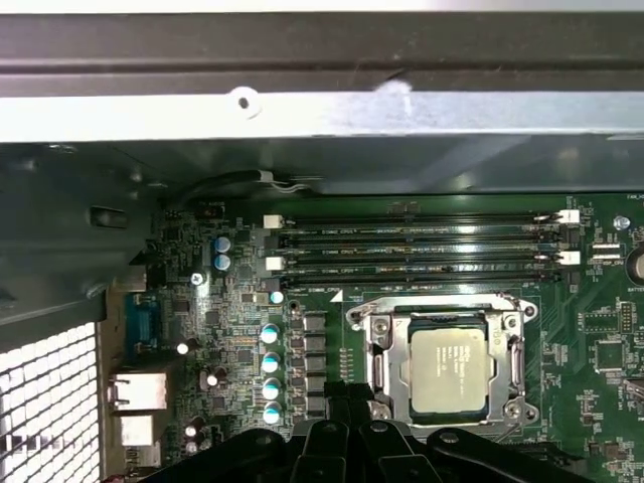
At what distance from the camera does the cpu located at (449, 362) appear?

204mm

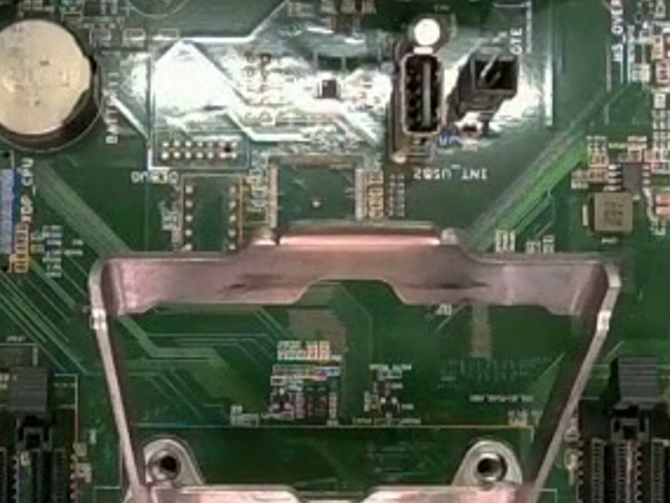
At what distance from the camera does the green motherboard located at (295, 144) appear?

166mm

